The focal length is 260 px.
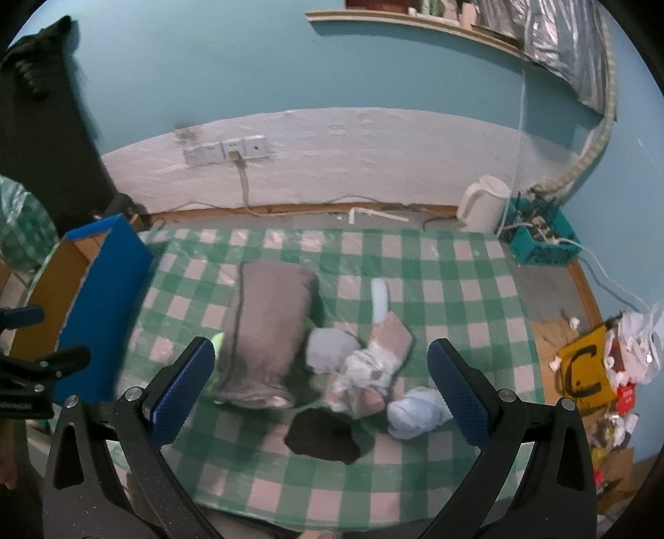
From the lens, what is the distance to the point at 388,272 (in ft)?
1.168

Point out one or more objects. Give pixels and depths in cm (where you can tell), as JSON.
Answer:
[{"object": "yellow sign", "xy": [583, 371]}, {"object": "open blue cardboard box", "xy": [100, 299]}, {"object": "folded grey cloth", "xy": [266, 328], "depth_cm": 26.1}, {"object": "black cloth", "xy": [324, 433], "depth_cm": 19.4}, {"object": "green checked table", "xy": [457, 290], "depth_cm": 32.7}, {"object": "crumpled patterned garment", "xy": [369, 369], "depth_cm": 23.6}]

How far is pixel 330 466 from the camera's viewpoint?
8.06 inches

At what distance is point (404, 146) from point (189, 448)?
92.1cm

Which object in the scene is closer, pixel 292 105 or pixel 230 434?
pixel 230 434

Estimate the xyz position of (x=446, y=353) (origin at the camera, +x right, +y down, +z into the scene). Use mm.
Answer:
(49, 33, 88)

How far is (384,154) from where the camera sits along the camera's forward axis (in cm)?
78.3

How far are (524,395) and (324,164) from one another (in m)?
0.846

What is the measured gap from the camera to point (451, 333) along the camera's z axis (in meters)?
0.294

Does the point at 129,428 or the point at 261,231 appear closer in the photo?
the point at 129,428

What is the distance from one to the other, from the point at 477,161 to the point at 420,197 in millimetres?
274

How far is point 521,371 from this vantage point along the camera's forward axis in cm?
23.1

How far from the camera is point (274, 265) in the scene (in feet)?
1.120

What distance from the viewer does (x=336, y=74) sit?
0.580m

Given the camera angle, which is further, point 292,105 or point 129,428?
point 292,105

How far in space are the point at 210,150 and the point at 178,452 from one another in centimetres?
90.2

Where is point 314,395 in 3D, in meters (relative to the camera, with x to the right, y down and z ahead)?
(-0.008, 0.144, 0.265)
